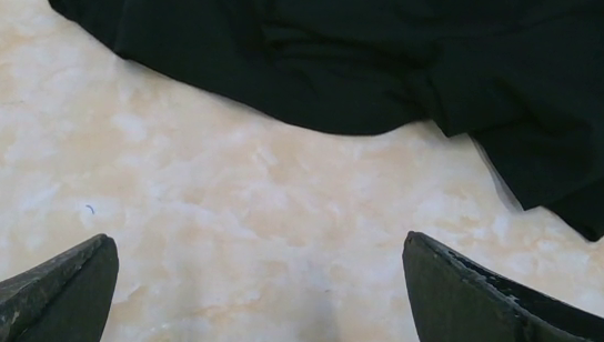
Say the depth of pixel (224, 271).
[A] 16 in
[B] 27 in
[C] 9 in
C
Please tell me the depth of pixel (12, 191) as seen from the camera.
[A] 21 in
[B] 31 in
[C] 14 in
[D] 9 in
D
Between pixel (291, 153) and pixel (546, 161), how far is it?
5 in
distance from camera to pixel (546, 161)?
[A] 7 in
[B] 10 in
B
Along the viewing direction, how far away is pixel (268, 267)?
[A] 3 in
[B] 9 in
[C] 5 in
B
Distance of pixel (291, 153) from the lens?
[A] 11 in
[B] 50 in
[C] 23 in
[D] 109 in
A
Length of the straight line joining pixel (12, 191) and pixel (232, 16)?
[A] 14 in
[B] 31 in
[C] 6 in
C
Tell me how far it is between pixel (10, 62) and pixel (268, 267).
[A] 8 in
[B] 5 in
[C] 3 in
A
